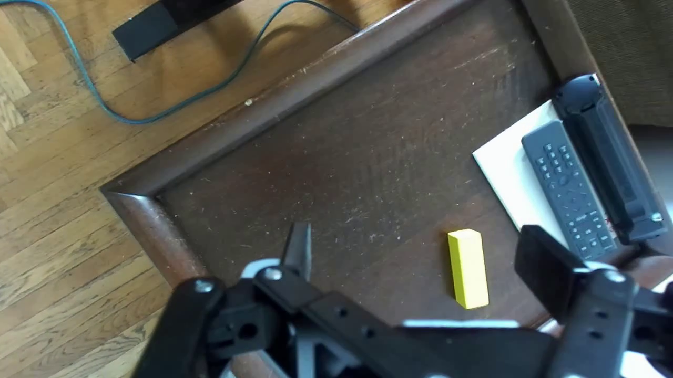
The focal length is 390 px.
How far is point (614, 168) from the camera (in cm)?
42.3
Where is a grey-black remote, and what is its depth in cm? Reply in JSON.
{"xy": [568, 189], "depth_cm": 42.6}
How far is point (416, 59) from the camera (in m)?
0.417
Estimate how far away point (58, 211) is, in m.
0.989
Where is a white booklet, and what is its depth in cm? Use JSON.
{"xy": [518, 168], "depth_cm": 44.2}
